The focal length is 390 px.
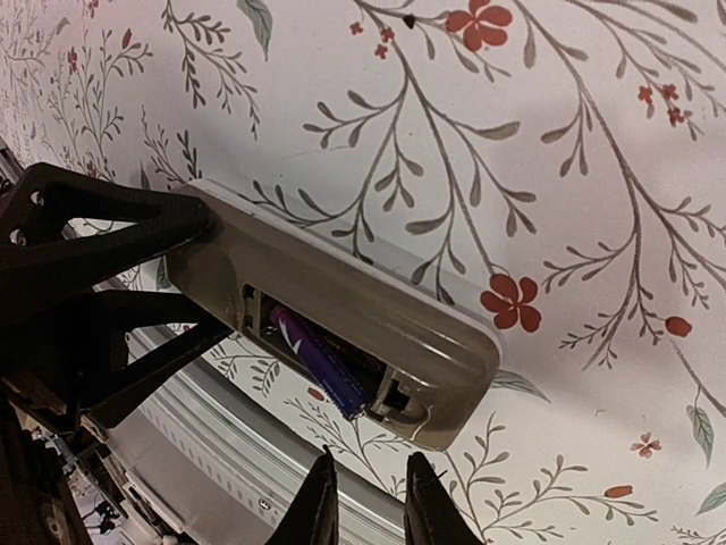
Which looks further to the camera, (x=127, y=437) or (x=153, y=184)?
(x=127, y=437)

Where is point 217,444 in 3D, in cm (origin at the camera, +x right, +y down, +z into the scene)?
(-10.4, 12.3, 24.1)

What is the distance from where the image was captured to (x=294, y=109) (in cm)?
11.2

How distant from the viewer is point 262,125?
0.12 m

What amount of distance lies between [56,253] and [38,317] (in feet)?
0.16

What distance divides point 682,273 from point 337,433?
14.6 cm

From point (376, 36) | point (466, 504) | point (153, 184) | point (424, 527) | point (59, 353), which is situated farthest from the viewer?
point (153, 184)

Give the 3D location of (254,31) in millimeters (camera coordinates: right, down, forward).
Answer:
(-36, -78, 107)

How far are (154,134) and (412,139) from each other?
0.404 feet

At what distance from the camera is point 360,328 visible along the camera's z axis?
0.340 ft

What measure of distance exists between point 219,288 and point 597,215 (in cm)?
11.5

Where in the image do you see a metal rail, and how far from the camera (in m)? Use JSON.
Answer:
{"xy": [204, 454], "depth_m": 0.257}

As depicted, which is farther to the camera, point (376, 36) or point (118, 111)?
point (118, 111)

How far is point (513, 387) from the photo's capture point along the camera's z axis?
111 mm

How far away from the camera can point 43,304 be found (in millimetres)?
87

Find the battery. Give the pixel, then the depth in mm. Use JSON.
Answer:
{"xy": [323, 366], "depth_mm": 112}

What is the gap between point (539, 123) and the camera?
0.08 metres

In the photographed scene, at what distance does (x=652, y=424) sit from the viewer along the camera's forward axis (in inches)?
3.54

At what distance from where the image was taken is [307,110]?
110 millimetres
